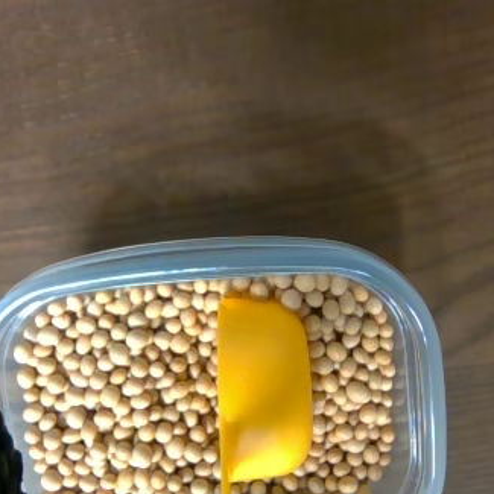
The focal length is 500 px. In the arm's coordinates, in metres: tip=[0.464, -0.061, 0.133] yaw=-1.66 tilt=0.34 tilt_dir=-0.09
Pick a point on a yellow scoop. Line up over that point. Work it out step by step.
Yellow scoop: at (263, 356)
Going straight down, the gripper lands at: (248, 358)
Offset right in the image ≈ 0.005 m
Offset up in the image ≈ 0.000 m
Image right, in the arm's axes = (cos(yaw), sin(yaw)) = (cos(-1.66), sin(-1.66)) = (-0.089, -0.996)
Image up, in the arm's axes = (-sin(yaw), cos(yaw)) = (0.996, -0.089)
Move = offset right · image right + offset up · image up = 0.005 · (-0.089, -0.996) + 0.000 · (0.996, -0.089) = (0.000, -0.005) m
New position = tip + move = (0.464, -0.061) + (0.000, -0.005) = (0.464, -0.066) m
Length of the move = √(0.000² + (-0.005)²) = 0.005 m
Lined up to begin with (within 0.02 m)? 0.005 < 0.02, so yes
